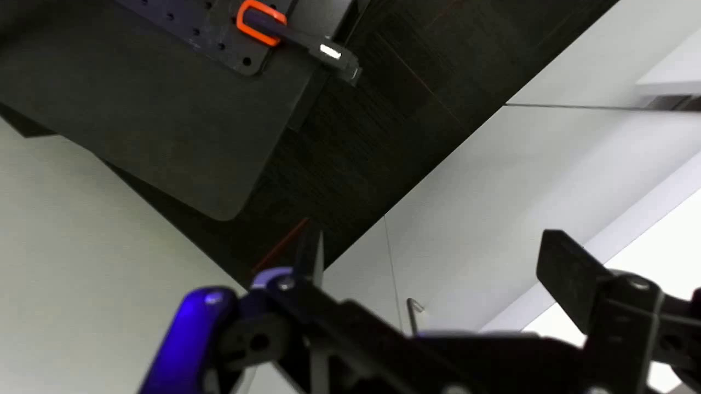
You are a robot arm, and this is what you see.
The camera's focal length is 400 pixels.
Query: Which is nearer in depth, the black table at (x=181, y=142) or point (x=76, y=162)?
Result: The black table at (x=181, y=142)
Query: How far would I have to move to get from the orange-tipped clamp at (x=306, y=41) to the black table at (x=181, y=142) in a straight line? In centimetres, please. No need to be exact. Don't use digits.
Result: Seventeen centimetres
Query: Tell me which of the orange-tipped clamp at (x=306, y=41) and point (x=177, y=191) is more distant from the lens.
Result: Point (x=177, y=191)
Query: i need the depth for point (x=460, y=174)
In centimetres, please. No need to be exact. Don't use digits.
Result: Eighty-seven centimetres
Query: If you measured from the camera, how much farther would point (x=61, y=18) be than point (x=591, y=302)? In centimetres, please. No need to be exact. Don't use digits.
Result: Twenty-six centimetres
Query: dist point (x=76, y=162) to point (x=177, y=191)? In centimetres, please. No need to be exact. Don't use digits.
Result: Ninety centimetres
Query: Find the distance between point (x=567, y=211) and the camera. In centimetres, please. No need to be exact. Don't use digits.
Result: Forty-six centimetres
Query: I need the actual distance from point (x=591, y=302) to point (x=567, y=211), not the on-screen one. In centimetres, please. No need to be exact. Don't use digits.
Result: Thirty-eight centimetres
